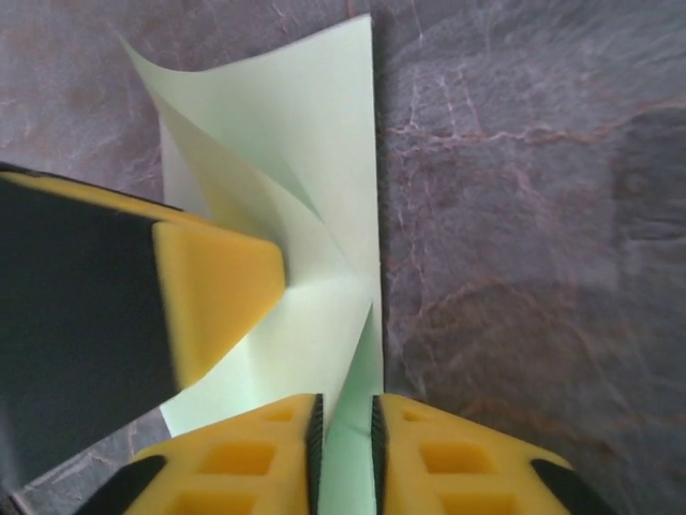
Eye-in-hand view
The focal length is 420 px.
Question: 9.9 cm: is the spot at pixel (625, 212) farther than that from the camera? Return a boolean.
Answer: False

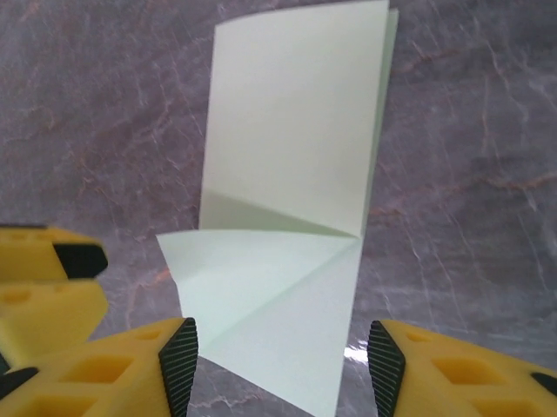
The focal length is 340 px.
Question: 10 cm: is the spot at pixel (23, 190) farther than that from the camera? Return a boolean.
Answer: True

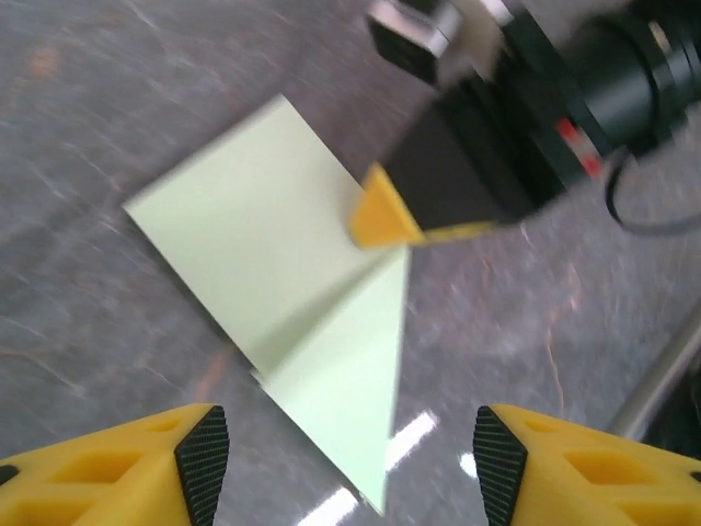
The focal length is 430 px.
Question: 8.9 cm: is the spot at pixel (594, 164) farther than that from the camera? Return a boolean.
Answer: True

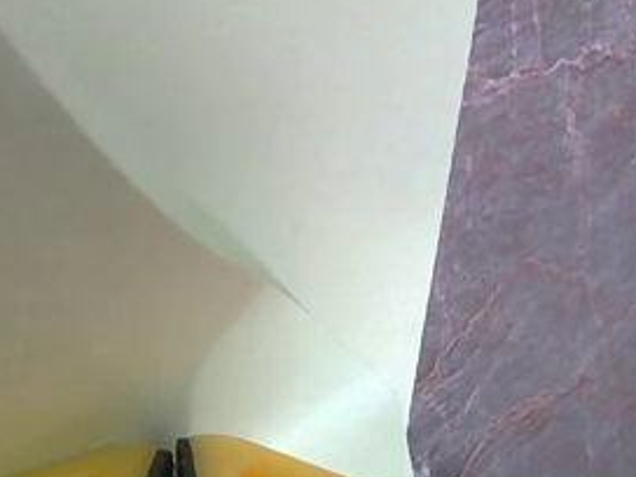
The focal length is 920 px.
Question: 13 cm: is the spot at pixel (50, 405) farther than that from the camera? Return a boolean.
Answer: False

